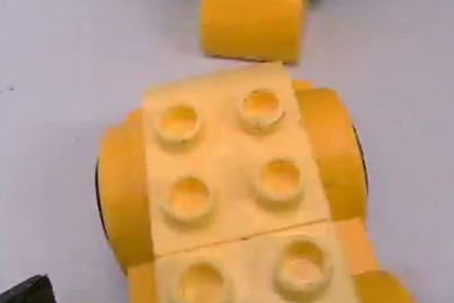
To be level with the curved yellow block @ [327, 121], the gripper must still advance 2.3 centimeters.
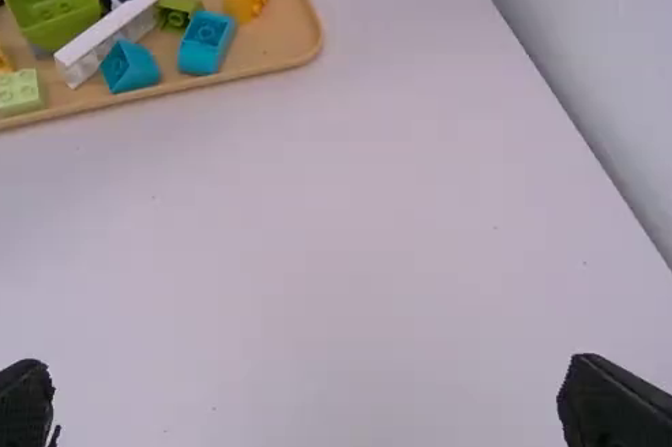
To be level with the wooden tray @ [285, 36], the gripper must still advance 41.7 centimeters.
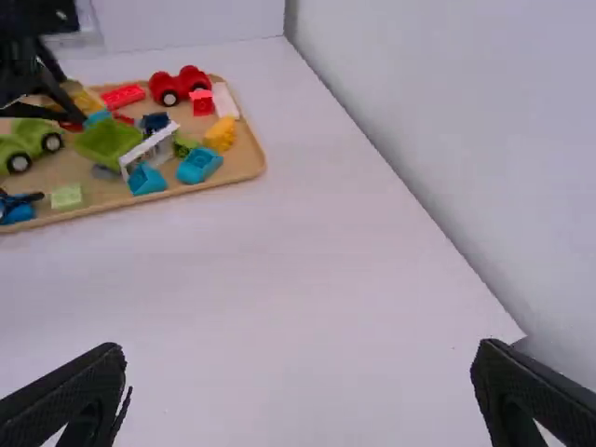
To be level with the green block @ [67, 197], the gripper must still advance 32.6 centimeters.
